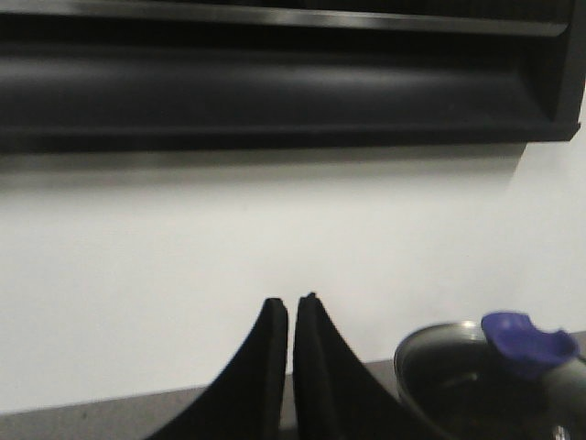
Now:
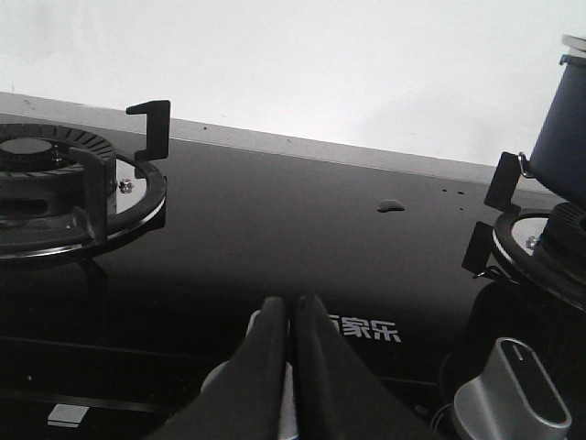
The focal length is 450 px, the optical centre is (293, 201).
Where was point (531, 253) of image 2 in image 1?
out of view
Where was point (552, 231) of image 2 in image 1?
out of view
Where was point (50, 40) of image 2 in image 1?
out of view
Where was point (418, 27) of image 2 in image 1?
[283, 270]
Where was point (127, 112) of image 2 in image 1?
out of view
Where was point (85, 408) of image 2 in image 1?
out of view
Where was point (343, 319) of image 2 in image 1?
out of view
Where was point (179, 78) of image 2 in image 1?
[44, 377]
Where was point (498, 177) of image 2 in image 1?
out of view
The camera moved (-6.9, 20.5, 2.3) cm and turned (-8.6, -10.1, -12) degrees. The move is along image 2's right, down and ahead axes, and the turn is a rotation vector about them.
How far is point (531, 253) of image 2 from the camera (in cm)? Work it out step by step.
Match in image 1: out of view, so can't triangulate
Depth ~ 33.7 cm
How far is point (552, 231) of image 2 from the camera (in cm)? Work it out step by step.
Match in image 1: out of view, so can't triangulate
Depth ~ 34.1 cm
